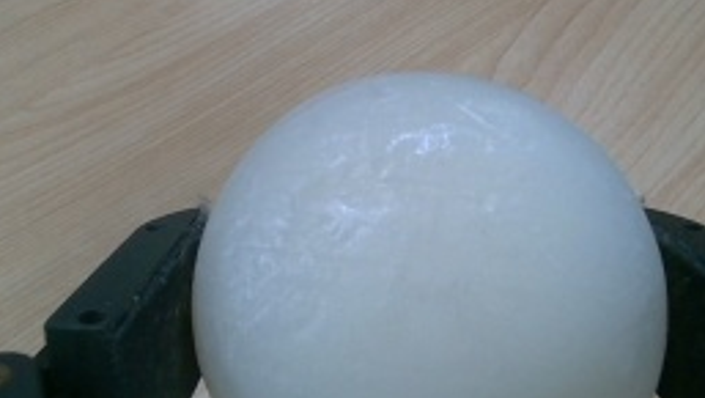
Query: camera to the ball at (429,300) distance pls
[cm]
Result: 6.8 centimeters
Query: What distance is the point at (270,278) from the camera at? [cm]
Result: 7.1 centimeters
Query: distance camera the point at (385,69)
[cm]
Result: 23.5 centimeters
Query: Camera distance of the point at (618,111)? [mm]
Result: 225 millimeters
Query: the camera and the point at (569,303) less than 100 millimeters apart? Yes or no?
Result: Yes
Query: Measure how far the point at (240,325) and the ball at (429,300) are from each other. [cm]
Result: 2.3 centimeters
